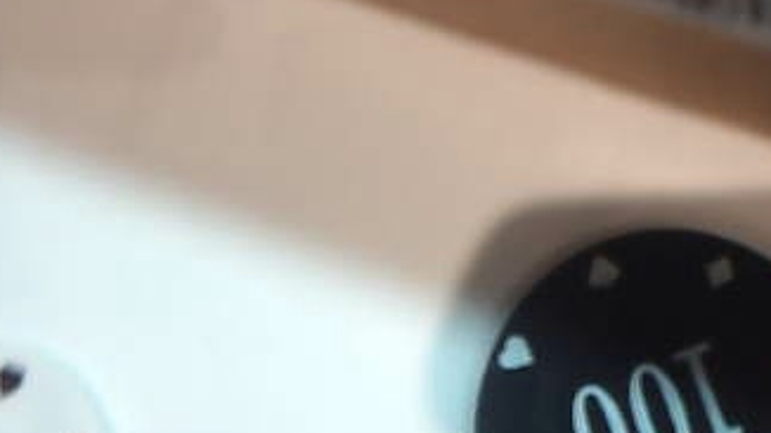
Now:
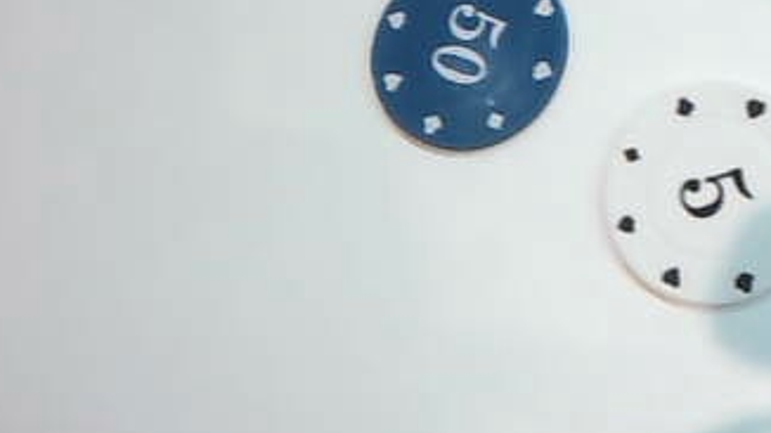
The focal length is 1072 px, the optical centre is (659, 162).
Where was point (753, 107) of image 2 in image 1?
[6, 379]
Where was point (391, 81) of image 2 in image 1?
out of view
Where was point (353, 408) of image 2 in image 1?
out of view
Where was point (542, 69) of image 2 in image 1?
out of view
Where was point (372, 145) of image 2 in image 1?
out of view
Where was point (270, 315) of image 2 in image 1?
out of view
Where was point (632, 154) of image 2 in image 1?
out of view
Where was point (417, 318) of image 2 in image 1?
out of view
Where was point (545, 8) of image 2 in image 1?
out of view
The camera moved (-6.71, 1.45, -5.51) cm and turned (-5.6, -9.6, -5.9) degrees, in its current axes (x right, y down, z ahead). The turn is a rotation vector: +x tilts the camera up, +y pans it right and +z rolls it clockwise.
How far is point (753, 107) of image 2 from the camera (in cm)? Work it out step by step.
Same point in image 1: (6, 379)
Lens distortion: small
Corrected for the turn = (6, 379) rotated by (5.6, 9.6, 5.9) degrees = (225, 206)
Shift in x = 225 - 753 = -528 px
Pixels from centre = 225 - 659 = -434 px
Depth = (focal length * move right - pixels from centre * move ahead) / shift = (1072 * (-6.71) - (-434) * (-5.51)) / (-528) = (-7193.12 - 2391.34) / (-528) = -9584.46 / (-528) = 18.2 cm
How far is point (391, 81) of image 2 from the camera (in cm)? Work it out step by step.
Same point in image 1: out of view, so can't triangulate
Depth: about 20.1 cm
